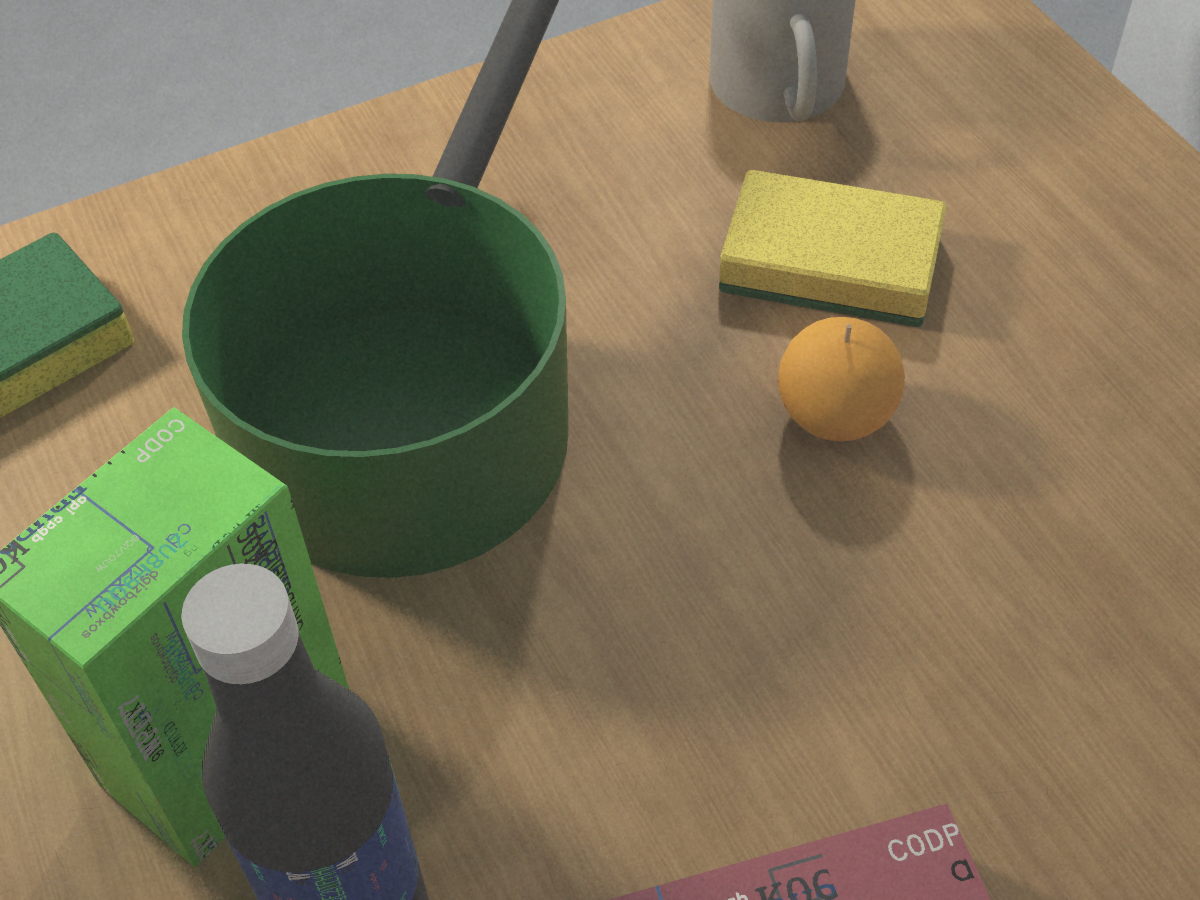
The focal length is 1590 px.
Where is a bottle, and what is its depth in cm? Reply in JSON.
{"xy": [293, 754], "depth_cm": 48.6}
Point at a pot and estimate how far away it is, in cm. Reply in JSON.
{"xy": [396, 348], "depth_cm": 81.0}
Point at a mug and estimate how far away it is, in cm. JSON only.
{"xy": [780, 56], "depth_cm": 87.7}
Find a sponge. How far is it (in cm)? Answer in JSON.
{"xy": [832, 247], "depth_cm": 81.4}
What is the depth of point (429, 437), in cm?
77.4
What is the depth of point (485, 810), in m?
0.658
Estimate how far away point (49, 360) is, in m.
0.788
